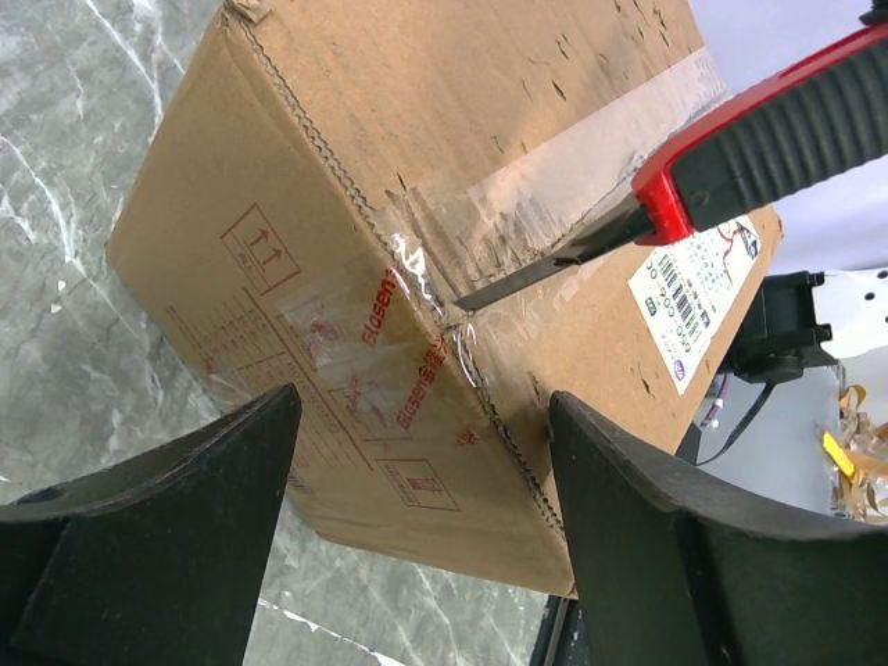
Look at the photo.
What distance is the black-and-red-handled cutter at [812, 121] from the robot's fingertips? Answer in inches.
That's about 4.1 inches.
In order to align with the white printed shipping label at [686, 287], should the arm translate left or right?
From what I can see, right.
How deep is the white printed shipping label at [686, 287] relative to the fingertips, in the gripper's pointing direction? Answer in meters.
0.075 meters along the approach axis.
